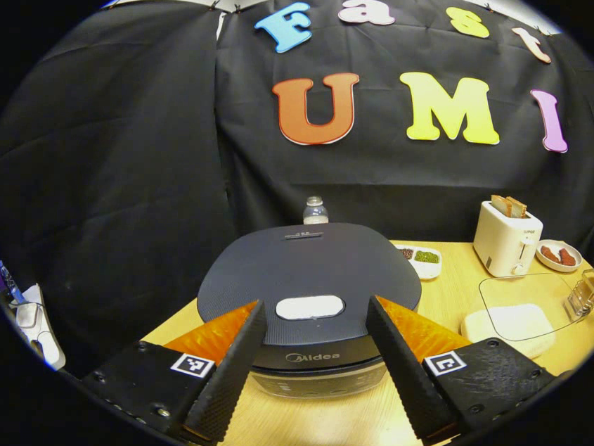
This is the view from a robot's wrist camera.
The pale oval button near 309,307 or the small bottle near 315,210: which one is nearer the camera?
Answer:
I'd say the pale oval button.
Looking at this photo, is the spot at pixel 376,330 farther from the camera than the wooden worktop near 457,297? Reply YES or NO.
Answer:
NO
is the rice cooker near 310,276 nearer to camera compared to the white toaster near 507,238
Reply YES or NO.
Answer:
YES
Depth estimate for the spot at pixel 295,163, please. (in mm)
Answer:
Maybe 771 millimetres.
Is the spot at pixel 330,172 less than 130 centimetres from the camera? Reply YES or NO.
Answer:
YES
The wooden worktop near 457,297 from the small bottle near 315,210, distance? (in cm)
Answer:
approx 38.7 centimetres
